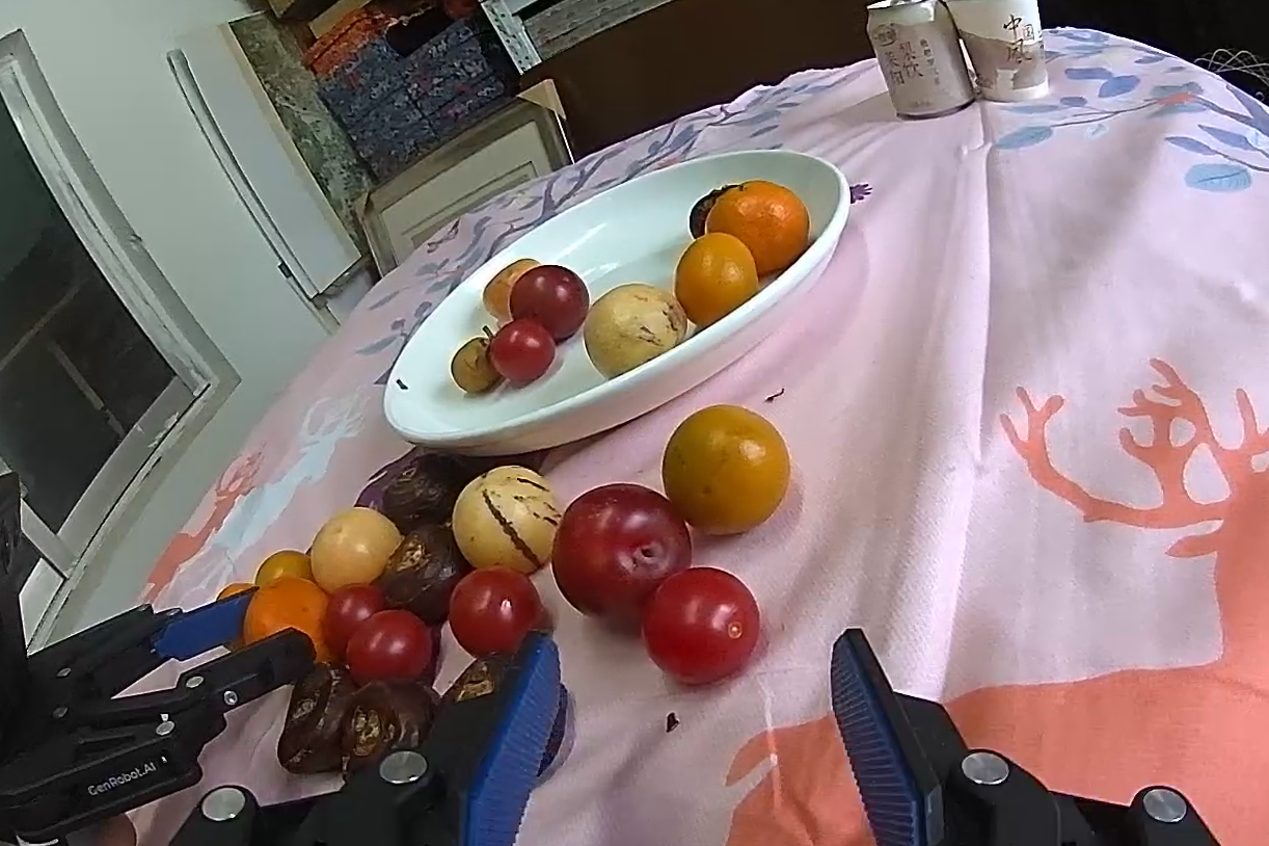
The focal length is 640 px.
<question>Suppose the drink can seen at column 915, row 40 and the red tomato seen at column 702, row 626 were shifted, keeping their distances from the camera, so it looked straight through both. Which would be at the back, the red tomato seen at column 702, row 626 or the drink can seen at column 915, row 40? Format: JSON</question>
<answer>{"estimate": "the drink can"}</answer>
<question>In standard image pixel coordinates, would the check x(the red tomato seen at column 702, row 626) > x(the drink can seen at column 915, row 40) pass? Format: JSON</question>
<answer>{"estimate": "no"}</answer>
<question>Starting a slow downward pan at the top of the picture, which would a viewer see before the other: the drink can seen at column 915, row 40 or the red tomato seen at column 702, row 626? Format: JSON</question>
<answer>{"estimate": "the drink can"}</answer>
<question>If the red tomato seen at column 702, row 626 should be pushed toward the drink can seen at column 915, row 40, do the fingers go on its right or left side in the camera image? Format: JSON</question>
<answer>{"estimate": "left"}</answer>
